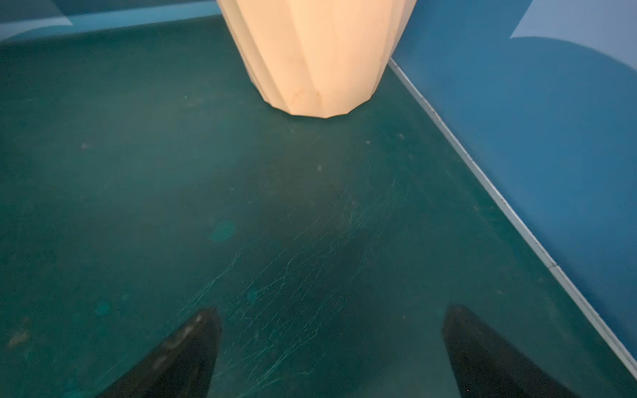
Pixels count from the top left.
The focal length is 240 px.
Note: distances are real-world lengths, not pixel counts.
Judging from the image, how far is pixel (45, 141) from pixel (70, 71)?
About 10.6 centimeters

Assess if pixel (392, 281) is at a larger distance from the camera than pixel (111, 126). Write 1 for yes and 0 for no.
0

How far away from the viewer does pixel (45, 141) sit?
About 23.5 centimeters

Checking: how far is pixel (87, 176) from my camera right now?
About 22.0 centimeters

